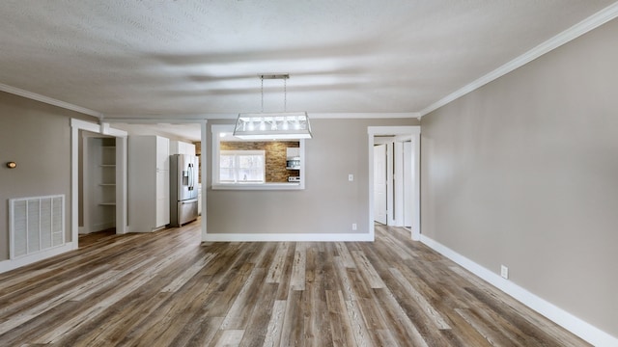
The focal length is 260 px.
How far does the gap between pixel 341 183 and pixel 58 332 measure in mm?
4122

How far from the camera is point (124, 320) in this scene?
234 cm

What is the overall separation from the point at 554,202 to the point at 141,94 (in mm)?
5053

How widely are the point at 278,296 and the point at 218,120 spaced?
3550 millimetres

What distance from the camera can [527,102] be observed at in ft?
8.55

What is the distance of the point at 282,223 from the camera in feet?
16.7

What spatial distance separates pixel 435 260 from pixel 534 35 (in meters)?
3.01

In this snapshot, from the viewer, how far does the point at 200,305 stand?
262 cm

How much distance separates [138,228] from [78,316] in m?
3.90

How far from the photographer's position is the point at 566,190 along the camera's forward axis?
222cm

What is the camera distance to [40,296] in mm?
2799

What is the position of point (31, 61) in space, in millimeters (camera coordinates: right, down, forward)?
(-2862, -1160, 2709)

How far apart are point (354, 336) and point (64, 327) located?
2.46 metres

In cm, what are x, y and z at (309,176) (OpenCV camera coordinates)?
(1, 7, 509)

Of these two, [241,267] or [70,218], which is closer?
[241,267]

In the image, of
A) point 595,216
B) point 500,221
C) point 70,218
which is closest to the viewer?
point 595,216

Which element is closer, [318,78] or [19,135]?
[318,78]

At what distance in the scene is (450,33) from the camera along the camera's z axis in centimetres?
218

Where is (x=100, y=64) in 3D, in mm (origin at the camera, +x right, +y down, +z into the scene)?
(-2190, -1153, 2766)

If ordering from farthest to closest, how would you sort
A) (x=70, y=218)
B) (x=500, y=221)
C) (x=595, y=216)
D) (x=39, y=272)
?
(x=70, y=218) > (x=39, y=272) > (x=500, y=221) > (x=595, y=216)

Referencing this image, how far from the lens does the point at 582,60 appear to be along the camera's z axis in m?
2.09

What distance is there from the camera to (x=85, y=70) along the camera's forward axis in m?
2.96

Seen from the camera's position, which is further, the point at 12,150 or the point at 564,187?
the point at 12,150
